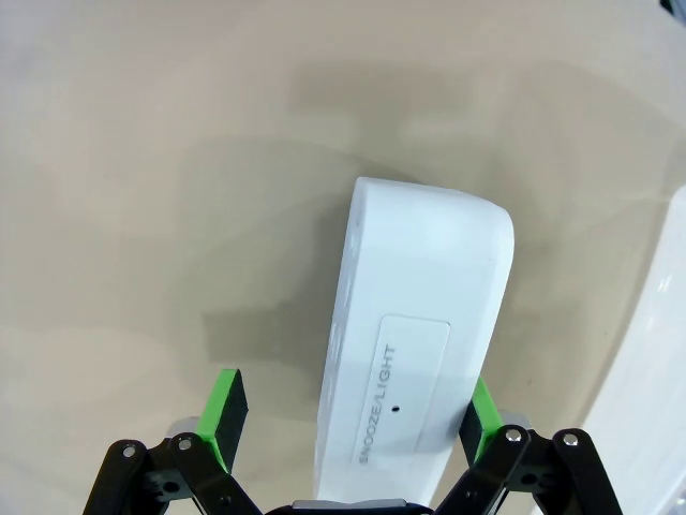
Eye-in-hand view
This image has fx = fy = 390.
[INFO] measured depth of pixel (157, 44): 0.144 meters
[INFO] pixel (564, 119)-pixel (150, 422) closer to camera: Pixel (564, 119)
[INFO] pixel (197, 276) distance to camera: 0.177 meters
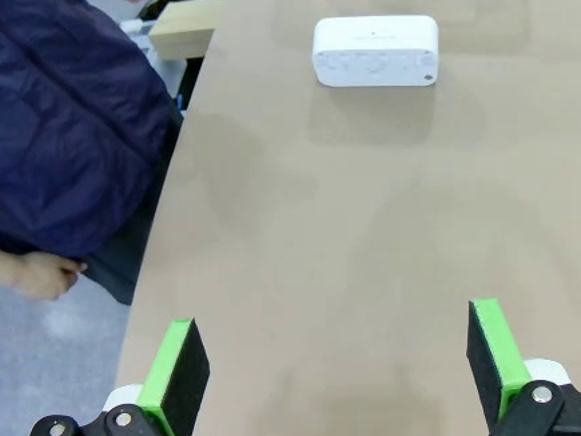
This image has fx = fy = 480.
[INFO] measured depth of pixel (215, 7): 1.605 meters
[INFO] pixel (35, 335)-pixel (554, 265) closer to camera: Pixel (554, 265)
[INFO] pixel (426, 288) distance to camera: 0.443 meters
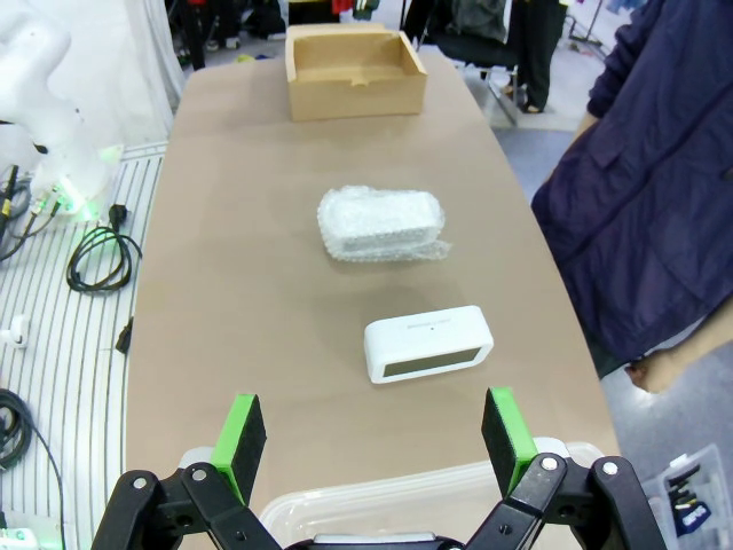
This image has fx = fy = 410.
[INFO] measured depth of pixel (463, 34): 1.964 meters
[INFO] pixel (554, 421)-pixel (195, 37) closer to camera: Pixel (554, 421)
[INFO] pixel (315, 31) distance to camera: 0.762 meters
